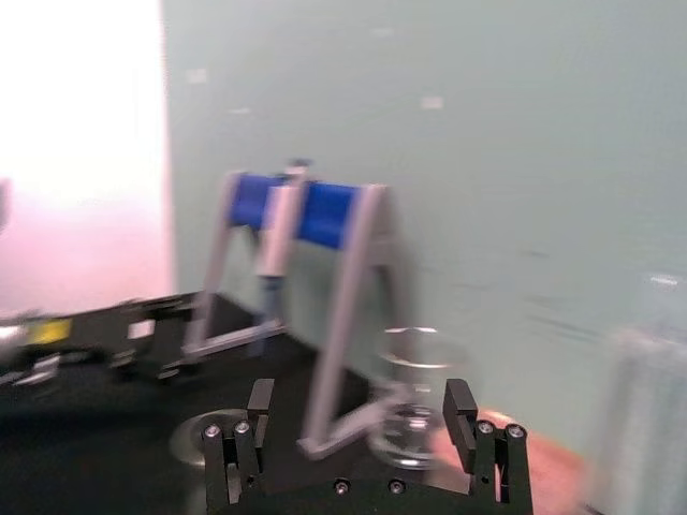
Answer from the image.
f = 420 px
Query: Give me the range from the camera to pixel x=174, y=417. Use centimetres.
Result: 47.9
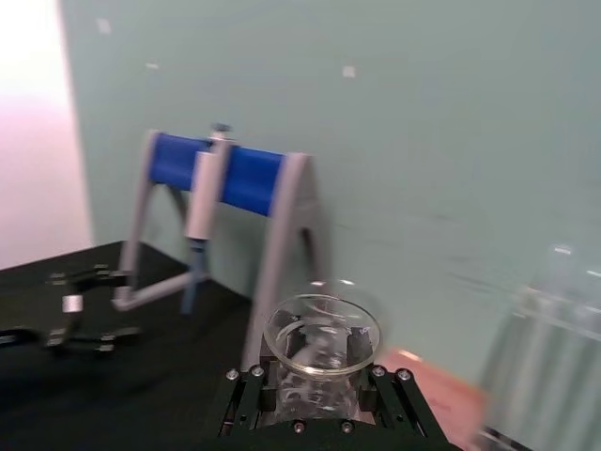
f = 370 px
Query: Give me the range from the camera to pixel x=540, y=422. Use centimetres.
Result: 36.5
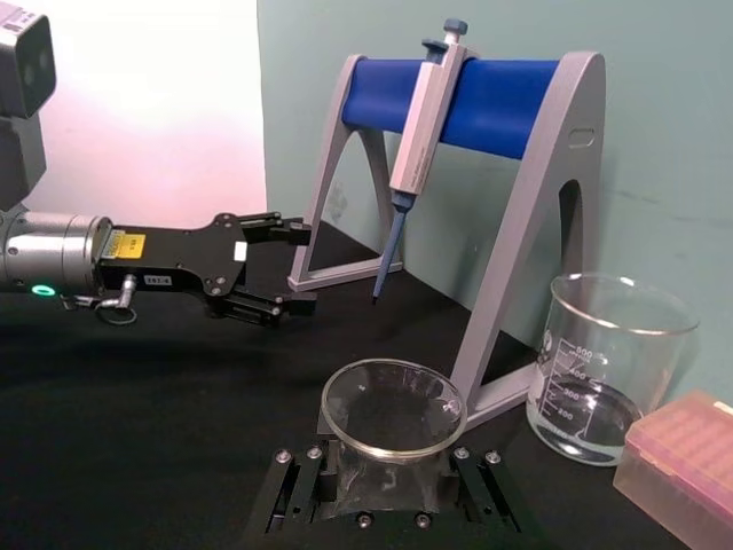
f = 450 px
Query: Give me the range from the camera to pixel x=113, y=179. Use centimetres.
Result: 91.5
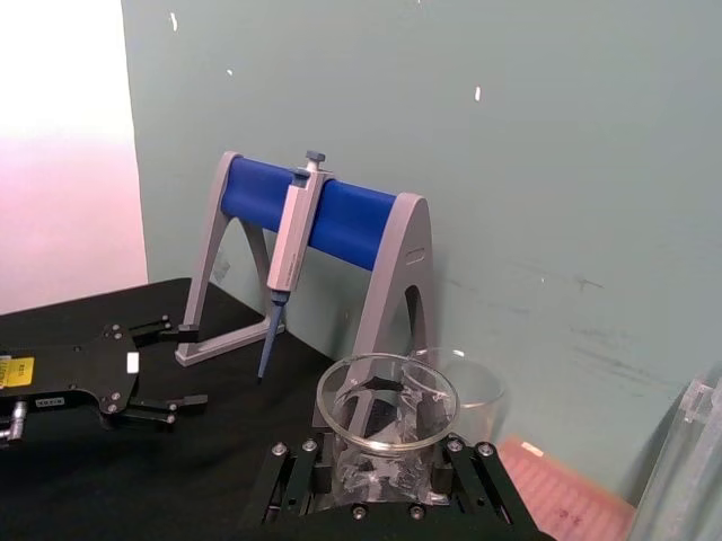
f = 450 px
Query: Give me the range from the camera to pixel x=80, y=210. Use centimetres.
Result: 94.4
